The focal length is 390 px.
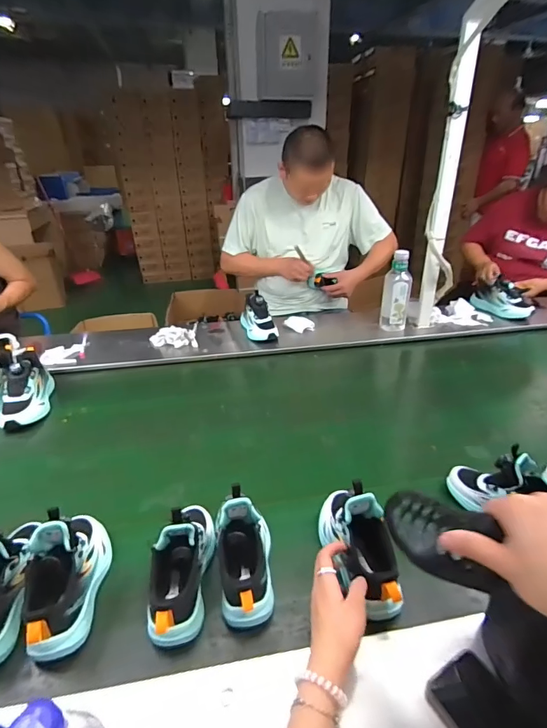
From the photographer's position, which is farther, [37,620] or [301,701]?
[37,620]

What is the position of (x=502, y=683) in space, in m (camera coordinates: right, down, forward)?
(0.260, 0.362, 0.442)

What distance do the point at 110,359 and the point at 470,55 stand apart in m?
1.278

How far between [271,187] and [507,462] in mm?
1289

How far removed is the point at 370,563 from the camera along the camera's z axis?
1.844 ft

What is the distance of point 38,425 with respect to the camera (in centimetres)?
89.6

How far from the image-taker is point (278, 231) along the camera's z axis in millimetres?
1564

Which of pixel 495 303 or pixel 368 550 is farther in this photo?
pixel 495 303

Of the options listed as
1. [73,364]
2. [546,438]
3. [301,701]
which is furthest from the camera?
[73,364]

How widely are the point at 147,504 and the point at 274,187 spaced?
4.158 feet

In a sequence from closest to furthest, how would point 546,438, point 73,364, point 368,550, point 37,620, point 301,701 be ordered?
point 301,701
point 37,620
point 368,550
point 546,438
point 73,364

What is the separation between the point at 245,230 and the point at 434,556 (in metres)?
1.437

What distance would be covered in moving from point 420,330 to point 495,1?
2.764ft

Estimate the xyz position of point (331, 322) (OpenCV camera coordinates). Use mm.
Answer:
(241, -173, 1619)

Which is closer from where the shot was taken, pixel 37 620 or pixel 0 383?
pixel 37 620

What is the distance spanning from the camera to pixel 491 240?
1992 millimetres

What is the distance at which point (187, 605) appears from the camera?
0.502m

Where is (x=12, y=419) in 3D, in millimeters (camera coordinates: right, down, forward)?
(-567, 121, 848)

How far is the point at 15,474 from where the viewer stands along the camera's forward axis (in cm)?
78.8

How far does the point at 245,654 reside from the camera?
1.617 ft

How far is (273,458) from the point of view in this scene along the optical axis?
0.774 m

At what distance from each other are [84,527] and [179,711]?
0.286m

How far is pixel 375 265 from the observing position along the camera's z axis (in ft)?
4.987
